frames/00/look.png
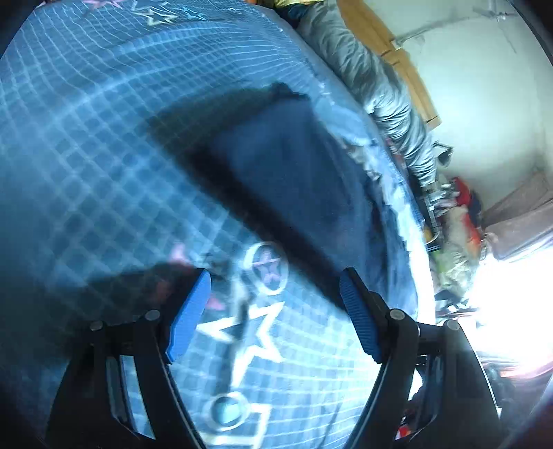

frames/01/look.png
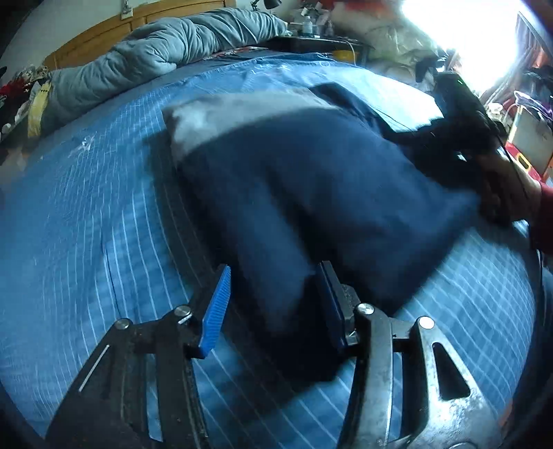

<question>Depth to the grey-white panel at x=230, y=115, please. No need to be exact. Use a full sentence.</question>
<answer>The grey-white panel at x=230, y=115 lies at roughly 0.19 m from the camera.</answer>
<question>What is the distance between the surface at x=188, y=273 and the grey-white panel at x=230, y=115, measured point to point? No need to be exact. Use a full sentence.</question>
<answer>The distance of the surface at x=188, y=273 from the grey-white panel at x=230, y=115 is about 0.16 m.</answer>
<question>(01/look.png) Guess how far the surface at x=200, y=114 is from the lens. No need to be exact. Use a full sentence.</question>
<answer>Along the camera's viewing axis, the surface at x=200, y=114 is 0.21 m out.</answer>
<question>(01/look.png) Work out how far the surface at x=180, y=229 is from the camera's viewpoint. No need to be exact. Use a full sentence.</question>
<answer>From the lens, the surface at x=180, y=229 is about 0.15 m away.</answer>
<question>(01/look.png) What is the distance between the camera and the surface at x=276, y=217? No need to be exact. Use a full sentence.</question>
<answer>Seen from the camera, the surface at x=276, y=217 lies at a depth of 0.13 m.</answer>
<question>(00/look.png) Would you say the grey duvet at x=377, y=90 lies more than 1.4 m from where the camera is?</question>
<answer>no</answer>
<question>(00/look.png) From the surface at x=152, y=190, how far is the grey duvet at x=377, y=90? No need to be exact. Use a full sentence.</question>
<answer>Measured point to point, the surface at x=152, y=190 and the grey duvet at x=377, y=90 are 0.98 m apart.</answer>
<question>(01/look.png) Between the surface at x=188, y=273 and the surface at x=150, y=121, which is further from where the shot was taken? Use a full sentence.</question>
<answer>Between the surface at x=150, y=121 and the surface at x=188, y=273, the more distant from the lens is the surface at x=150, y=121.</answer>
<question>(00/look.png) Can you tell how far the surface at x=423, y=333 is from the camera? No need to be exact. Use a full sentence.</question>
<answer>The camera sees the surface at x=423, y=333 at a depth of 0.06 m.</answer>
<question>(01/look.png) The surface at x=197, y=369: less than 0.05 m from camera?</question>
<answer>no</answer>
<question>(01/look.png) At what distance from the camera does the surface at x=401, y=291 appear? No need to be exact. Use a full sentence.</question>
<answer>Measured from the camera, the surface at x=401, y=291 is 0.10 m away.</answer>
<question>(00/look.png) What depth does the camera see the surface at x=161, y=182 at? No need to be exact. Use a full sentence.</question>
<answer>From the lens, the surface at x=161, y=182 is about 0.10 m away.</answer>
